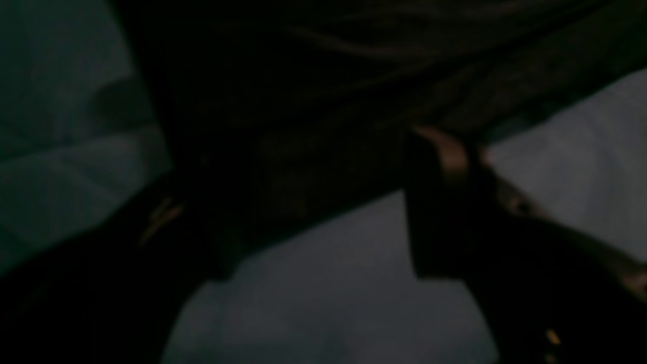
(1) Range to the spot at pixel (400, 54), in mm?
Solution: 214 mm.
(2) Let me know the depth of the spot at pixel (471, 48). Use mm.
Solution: 225 mm.
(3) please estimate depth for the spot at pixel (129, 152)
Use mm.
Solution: 173 mm.
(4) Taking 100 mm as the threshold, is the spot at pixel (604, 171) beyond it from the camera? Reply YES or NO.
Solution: YES.
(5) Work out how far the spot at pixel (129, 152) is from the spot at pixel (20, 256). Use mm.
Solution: 61 mm.
